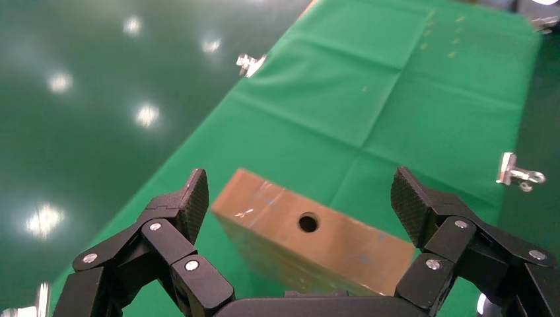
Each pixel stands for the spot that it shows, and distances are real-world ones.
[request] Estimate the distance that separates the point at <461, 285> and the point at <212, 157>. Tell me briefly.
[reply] Estimated: 48.2 centimetres.
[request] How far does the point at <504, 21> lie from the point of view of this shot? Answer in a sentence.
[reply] That's 77.7 centimetres.
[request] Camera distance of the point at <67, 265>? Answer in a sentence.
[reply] It's roughly 46.3 centimetres from the lens.
